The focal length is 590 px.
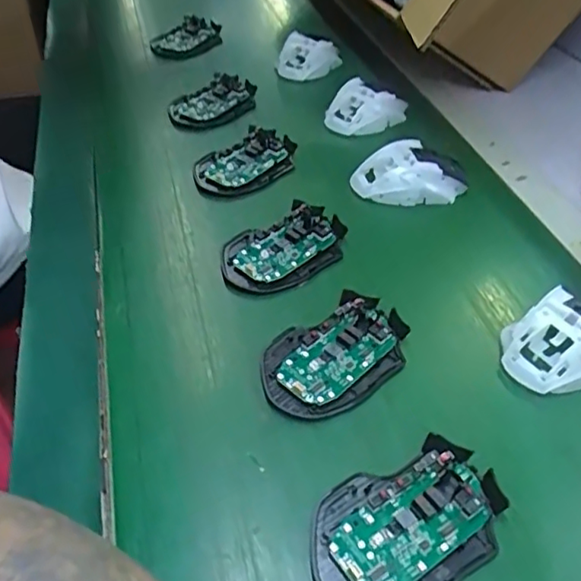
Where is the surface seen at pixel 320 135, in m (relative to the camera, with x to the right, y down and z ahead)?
(0.033, -0.172, 0.657)

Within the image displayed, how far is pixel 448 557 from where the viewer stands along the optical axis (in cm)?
31.5

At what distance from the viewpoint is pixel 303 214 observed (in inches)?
20.32

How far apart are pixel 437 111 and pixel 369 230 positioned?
8.40 inches

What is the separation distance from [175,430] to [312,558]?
0.113 metres

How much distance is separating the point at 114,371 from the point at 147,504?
0.107 meters

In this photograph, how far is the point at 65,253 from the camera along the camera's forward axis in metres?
0.486

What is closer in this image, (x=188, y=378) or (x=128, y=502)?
(x=128, y=502)

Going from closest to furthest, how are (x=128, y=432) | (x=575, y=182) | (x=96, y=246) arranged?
(x=128, y=432) < (x=96, y=246) < (x=575, y=182)

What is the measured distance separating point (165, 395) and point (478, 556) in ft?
0.686

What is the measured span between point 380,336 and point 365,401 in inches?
2.10

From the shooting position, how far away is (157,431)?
0.365 meters

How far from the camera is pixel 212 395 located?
38.8cm

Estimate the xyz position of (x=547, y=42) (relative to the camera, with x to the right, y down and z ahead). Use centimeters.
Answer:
(32.5, -31.4, 74.7)

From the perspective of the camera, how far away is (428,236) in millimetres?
598

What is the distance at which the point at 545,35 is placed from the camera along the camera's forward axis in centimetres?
73.8

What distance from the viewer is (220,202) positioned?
1.795 ft

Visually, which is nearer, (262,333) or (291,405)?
(291,405)

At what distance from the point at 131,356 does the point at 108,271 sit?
0.111 m

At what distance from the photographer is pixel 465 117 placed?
70.4 cm

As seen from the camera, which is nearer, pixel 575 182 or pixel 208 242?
pixel 208 242

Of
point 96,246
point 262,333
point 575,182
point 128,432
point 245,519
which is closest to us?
point 245,519

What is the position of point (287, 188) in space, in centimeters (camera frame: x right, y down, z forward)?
(-0.3, -9.9, 57.2)
